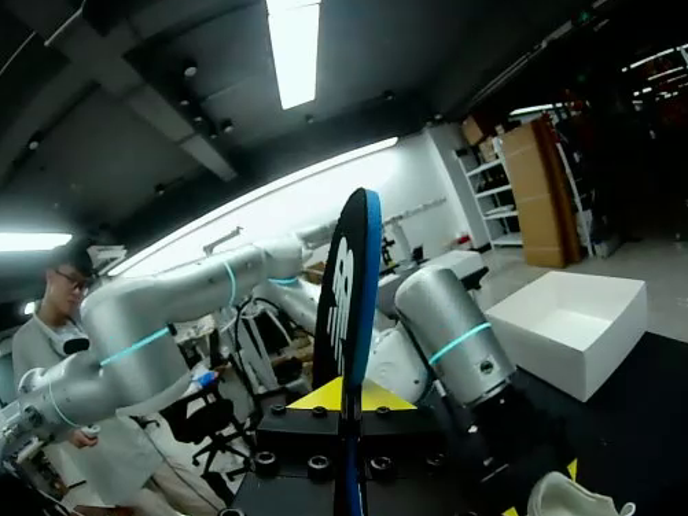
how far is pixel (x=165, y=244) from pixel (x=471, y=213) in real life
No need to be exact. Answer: 19 ft
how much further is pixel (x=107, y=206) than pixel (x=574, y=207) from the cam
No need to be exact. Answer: 4 ft
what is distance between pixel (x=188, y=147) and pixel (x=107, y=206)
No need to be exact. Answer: 8 ft
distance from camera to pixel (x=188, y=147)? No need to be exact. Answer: 10 ft
